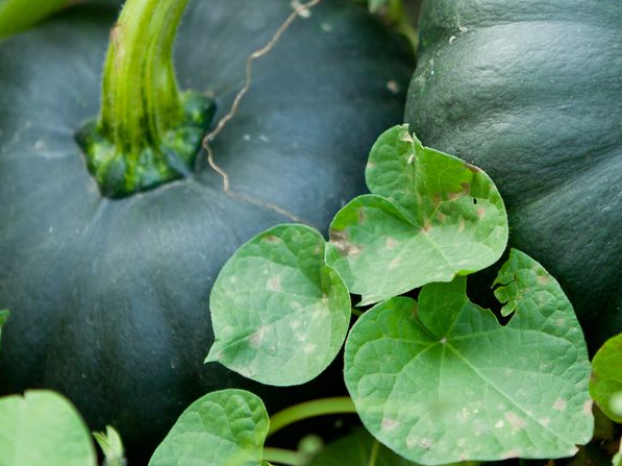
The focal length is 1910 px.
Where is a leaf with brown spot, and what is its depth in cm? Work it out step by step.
Position in the image: (417, 220)
Edge pixels: (328, 264), (493, 182)
Size in the image = √((493 − 328)² + (264 − 182)²) = 184 px
Real size ≈ 5.6 cm
Distance from the camera = focal length × real size ÷ size in the image = 1910 × 5.6 ÷ 184 = 58.1 cm
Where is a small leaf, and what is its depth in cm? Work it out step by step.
Position in the image: (474, 373)
Edge pixels: (346, 385), (589, 366)
Size in the image = √((589 − 346)² + (385 − 366)²) = 244 px
Real size ≈ 7.2 cm
Distance from the camera = focal length × real size ÷ size in the image = 1910 × 7.2 ÷ 244 = 56.4 cm
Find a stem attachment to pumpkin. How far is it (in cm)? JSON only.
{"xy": [147, 66], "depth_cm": 64.5}
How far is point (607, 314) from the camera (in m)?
0.590
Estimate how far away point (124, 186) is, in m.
0.651
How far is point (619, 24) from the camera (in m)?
0.598
